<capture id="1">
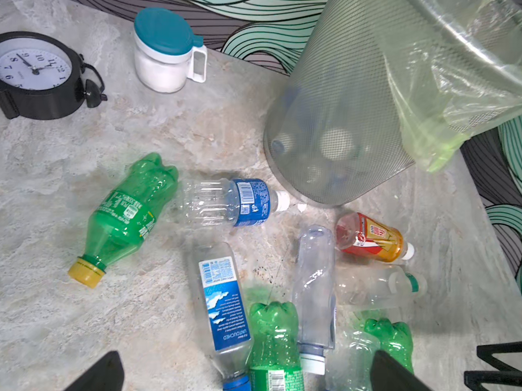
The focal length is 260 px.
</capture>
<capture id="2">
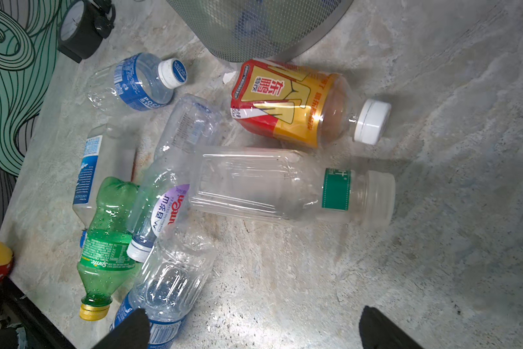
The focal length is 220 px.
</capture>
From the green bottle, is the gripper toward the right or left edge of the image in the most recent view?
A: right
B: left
A

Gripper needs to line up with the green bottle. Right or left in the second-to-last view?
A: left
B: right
A

